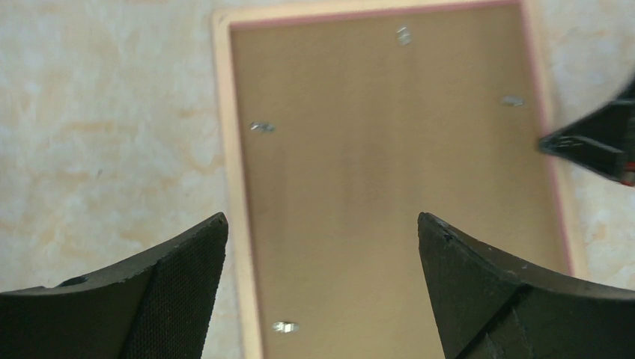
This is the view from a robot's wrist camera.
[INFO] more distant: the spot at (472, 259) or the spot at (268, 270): the spot at (268, 270)
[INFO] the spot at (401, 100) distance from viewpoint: 0.337 m
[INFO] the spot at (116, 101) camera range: 0.322 m
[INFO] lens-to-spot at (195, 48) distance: 0.331 m
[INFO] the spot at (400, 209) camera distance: 0.327 m
